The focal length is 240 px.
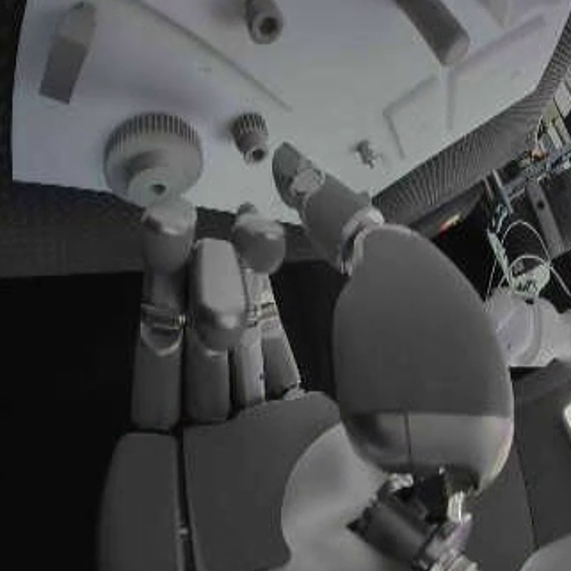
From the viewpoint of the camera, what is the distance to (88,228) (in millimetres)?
167

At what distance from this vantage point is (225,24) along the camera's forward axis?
0.236ft

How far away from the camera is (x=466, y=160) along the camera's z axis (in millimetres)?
353

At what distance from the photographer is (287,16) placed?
7.7cm

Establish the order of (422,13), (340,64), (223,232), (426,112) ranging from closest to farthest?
(422,13), (340,64), (426,112), (223,232)

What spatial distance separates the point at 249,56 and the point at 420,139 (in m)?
0.213

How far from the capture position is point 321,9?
0.254 ft

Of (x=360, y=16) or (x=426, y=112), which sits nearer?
(x=360, y=16)

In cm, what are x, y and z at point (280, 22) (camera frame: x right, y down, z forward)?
(-0.3, -7.3, 6.4)

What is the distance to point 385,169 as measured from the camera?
0.894ft

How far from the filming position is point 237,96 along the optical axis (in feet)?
0.392

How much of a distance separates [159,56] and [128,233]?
15.9 cm

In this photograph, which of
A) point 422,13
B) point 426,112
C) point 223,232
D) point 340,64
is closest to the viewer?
point 422,13

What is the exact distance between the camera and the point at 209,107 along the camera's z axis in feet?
0.389

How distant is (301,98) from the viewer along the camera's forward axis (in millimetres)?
129

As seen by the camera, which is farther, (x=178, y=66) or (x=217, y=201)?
(x=217, y=201)

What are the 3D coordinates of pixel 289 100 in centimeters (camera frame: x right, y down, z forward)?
(0.1, -8.9, 12.7)

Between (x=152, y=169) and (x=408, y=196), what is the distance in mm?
457

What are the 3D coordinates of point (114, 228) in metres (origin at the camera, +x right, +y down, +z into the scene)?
(-0.156, -0.038, 0.186)

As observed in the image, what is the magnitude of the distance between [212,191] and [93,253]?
0.459ft

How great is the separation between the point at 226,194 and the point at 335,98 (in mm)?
115

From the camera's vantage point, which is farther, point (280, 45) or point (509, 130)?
point (509, 130)
